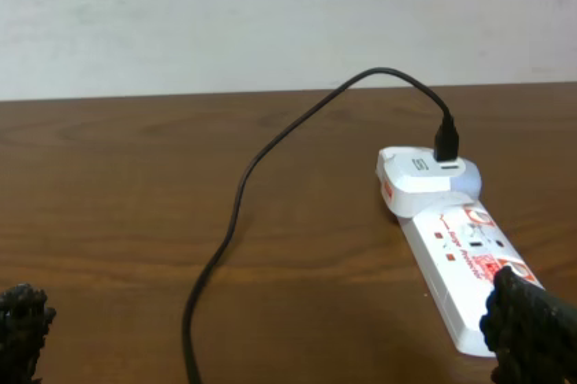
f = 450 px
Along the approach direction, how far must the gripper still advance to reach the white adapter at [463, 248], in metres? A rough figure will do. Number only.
0.18
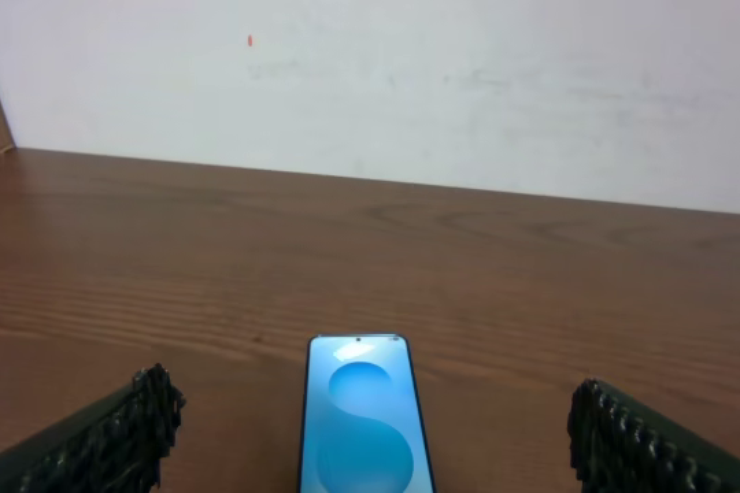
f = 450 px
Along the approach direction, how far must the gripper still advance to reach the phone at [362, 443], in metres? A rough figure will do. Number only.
0.11
